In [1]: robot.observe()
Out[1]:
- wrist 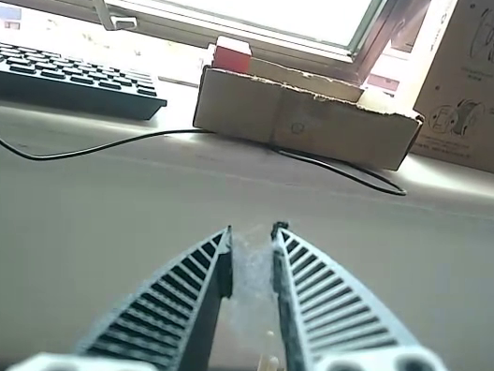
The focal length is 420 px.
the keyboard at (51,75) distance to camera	0.310 m
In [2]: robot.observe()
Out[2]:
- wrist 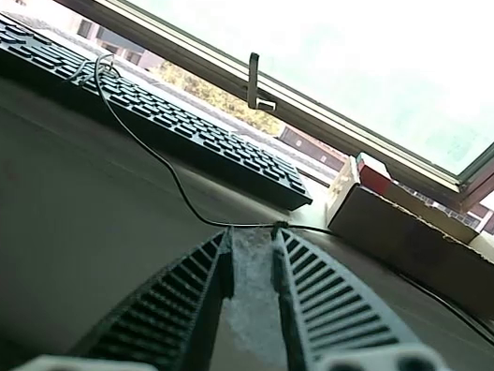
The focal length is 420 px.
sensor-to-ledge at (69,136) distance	0.375 m
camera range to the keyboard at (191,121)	0.423 m
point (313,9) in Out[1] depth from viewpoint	0.696 m
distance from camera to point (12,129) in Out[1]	0.299 m
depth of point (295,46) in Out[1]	0.712 m
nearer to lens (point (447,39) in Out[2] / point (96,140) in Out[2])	point (96,140) in Out[2]
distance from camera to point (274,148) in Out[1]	0.352 m
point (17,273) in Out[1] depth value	0.388 m
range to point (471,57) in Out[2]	0.644 m
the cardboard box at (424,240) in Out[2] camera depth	0.369 m
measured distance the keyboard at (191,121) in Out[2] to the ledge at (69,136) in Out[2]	0.113 m
